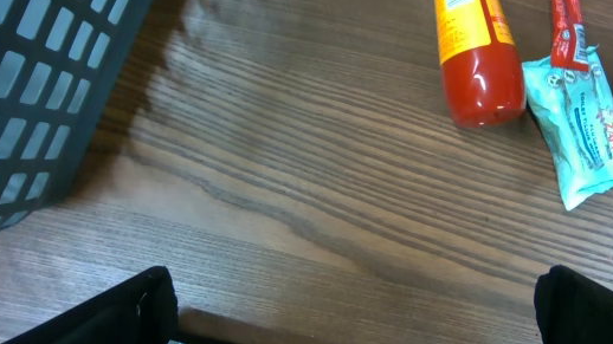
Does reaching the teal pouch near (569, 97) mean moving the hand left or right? Right.
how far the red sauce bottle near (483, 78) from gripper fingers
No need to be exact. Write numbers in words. Twenty-three centimetres.
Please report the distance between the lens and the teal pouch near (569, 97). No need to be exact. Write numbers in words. Thirty-one centimetres.
